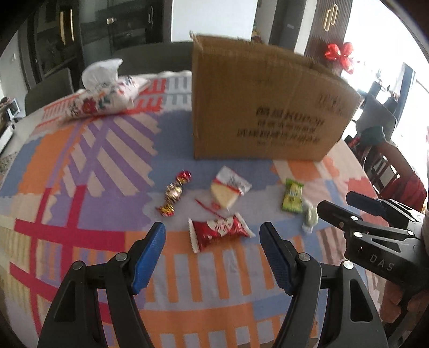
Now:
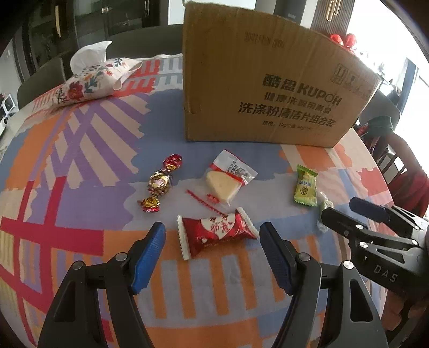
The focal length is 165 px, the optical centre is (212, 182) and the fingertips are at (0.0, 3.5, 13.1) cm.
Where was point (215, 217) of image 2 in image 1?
[217, 220]
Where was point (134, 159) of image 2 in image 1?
[150, 173]
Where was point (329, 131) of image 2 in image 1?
[316, 147]
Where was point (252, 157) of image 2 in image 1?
[248, 172]
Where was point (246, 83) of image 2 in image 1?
[242, 114]
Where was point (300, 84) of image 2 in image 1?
[287, 112]
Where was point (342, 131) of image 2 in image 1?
[327, 146]
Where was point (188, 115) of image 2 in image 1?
[196, 139]
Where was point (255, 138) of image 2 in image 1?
[251, 156]
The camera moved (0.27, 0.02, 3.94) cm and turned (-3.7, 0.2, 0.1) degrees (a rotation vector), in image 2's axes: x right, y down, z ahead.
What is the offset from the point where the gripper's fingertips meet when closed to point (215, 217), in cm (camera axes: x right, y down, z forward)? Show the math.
Same point in image 1: (217, 220)
Lens distortion: small
Without the rotation = (217, 220) rotated by (3.7, -0.2, -0.1) degrees = (216, 209)
Disparity in y = 209 - 217 = -8 px, too small to triangulate
Depth ~ 12.5 cm
Right of the camera ~ 0.2 cm
Down from the camera ~ 2.8 cm
Offset = (right, down, depth) - fingertips = (0.2, 2.8, 12.5) - (0.0, 3.5, 13.1) = (0.2, -0.7, -0.6) cm
Between the fingers? yes
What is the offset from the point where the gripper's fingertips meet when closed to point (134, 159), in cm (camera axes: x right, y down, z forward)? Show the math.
Same point in image 1: (150, 173)
Lens distortion: too large to triangulate
Depth ~ 16.6 cm
Right of the camera ~ -8.6 cm
Down from the camera ~ -2.5 cm
Offset = (right, down, depth) - fingertips = (-8.6, -2.5, 16.6) - (0.0, 3.5, 13.1) = (-8.6, -6.0, 3.5) cm
Between the fingers? no
